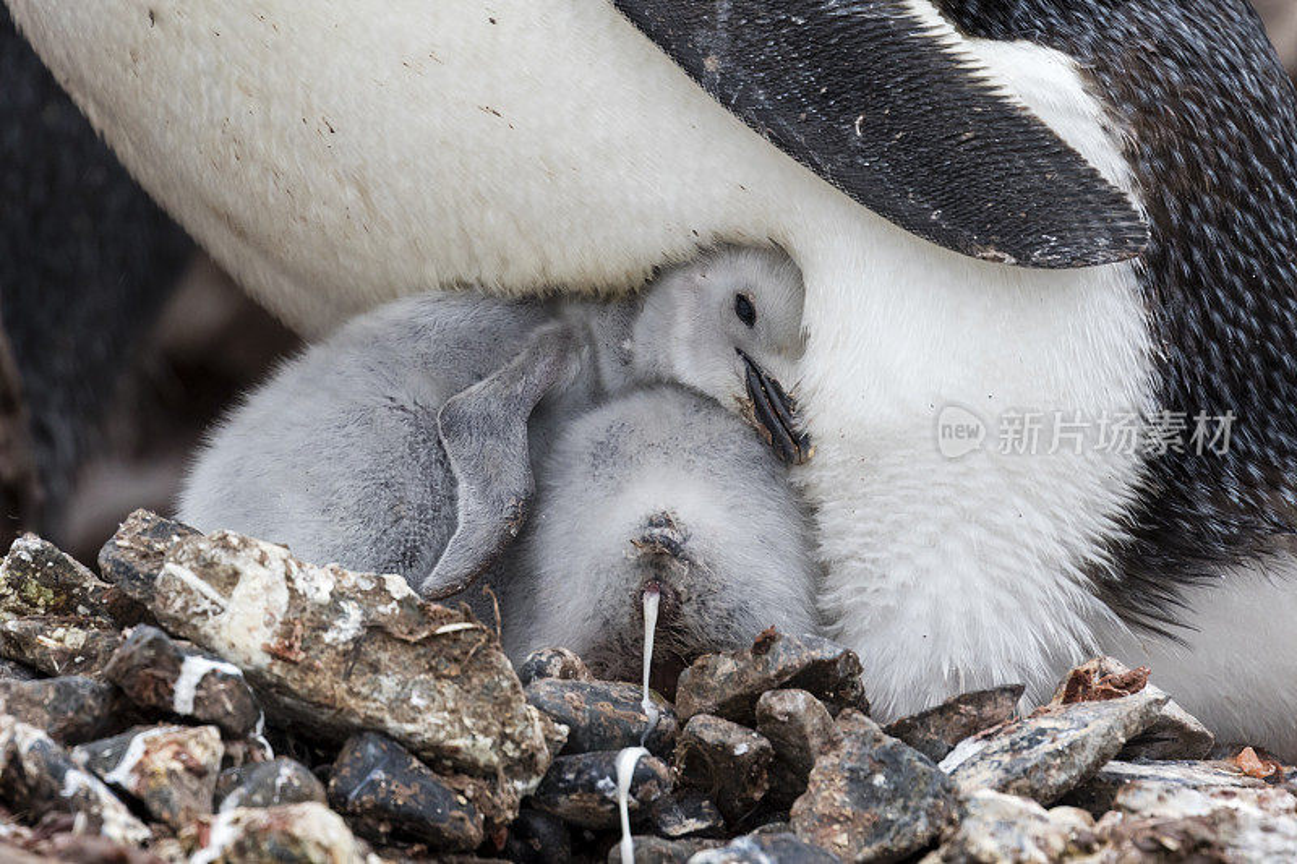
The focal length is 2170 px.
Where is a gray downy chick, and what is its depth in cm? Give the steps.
Position in the image: (470, 414)
Opposite edges: (184, 511), (801, 302)
Size in the image = sqrt((801 - 184)^2 + (511 - 302)^2) = 651 px
Physical size ≈ 17.8 cm
Distance = focal length * physical size / size in the image = 2170 * 17.8 / 651 = 59.3 cm
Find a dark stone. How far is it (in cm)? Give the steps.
Position in the image: (1051, 746)
Opposite edges: (952, 778), (1166, 701)
Size in the image = sqrt((1166 - 952)^2 + (778 - 701)^2) = 227 px
Physical size ≈ 5.1 cm
Distance = focal length * physical size / size in the image = 2170 * 5.1 / 227 = 48.8 cm
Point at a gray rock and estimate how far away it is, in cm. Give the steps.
Position in the image: (349, 654)
Opposite edges: (112, 540), (547, 748)
Size in the image = sqrt((547 - 112)^2 + (748 - 540)^2) = 482 px
Physical size ≈ 10.2 cm
Distance = focal length * physical size / size in the image = 2170 * 10.2 / 482 = 45.9 cm
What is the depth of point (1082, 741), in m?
0.48
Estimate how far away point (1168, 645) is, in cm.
59.0
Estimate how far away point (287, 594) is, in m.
0.46
